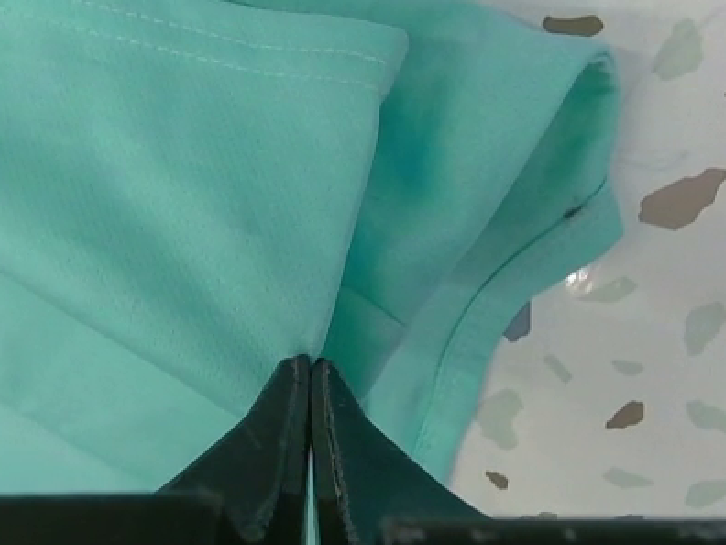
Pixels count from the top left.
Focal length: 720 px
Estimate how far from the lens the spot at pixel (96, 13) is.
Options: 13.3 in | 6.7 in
6.7 in
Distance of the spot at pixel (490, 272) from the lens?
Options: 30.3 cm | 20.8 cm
20.8 cm
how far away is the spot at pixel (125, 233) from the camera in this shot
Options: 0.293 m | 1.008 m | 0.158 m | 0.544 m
0.158 m
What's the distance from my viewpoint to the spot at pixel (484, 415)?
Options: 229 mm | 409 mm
229 mm
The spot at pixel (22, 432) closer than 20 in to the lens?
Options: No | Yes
Yes
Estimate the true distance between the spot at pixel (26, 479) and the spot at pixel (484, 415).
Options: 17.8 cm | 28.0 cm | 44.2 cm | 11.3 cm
17.8 cm
